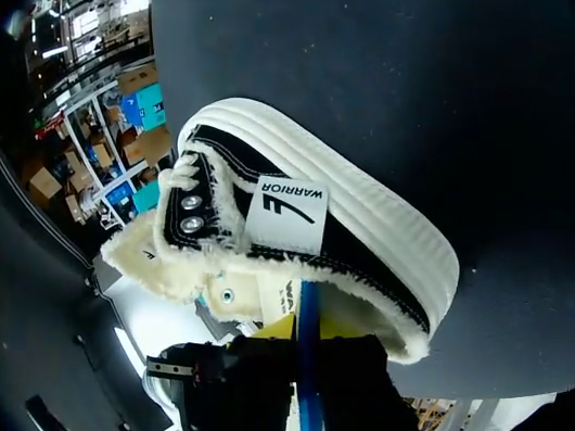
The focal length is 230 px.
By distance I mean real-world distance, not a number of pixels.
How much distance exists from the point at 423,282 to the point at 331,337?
0.046m

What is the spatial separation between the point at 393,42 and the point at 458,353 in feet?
0.673

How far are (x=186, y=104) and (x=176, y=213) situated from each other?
0.831ft

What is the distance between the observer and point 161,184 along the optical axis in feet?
0.542

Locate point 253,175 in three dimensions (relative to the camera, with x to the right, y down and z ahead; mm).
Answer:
(-19, -22, 123)

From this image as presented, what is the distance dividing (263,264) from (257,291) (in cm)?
7.5

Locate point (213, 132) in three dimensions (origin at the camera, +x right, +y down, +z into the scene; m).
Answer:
(-0.053, -0.059, 0.149)

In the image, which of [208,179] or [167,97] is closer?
[208,179]

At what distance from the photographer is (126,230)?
102mm

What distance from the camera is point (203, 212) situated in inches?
4.15

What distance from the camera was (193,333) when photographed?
2.598m

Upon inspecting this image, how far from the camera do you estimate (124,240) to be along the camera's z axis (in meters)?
0.102

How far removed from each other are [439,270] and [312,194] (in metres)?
0.070

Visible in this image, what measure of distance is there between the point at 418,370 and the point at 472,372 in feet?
0.247

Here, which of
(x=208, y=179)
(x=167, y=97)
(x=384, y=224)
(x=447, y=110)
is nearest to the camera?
(x=447, y=110)

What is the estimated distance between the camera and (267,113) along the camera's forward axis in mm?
144

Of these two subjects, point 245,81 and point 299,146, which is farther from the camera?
point 245,81

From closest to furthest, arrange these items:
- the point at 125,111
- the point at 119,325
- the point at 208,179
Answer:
the point at 208,179
the point at 125,111
the point at 119,325

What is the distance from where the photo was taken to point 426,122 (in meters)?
0.076

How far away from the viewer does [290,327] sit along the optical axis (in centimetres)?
9.0

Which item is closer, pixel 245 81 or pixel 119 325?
pixel 245 81

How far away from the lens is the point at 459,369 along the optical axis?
12.0 centimetres

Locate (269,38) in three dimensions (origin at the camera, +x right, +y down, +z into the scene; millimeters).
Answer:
(-13, -110, 111)
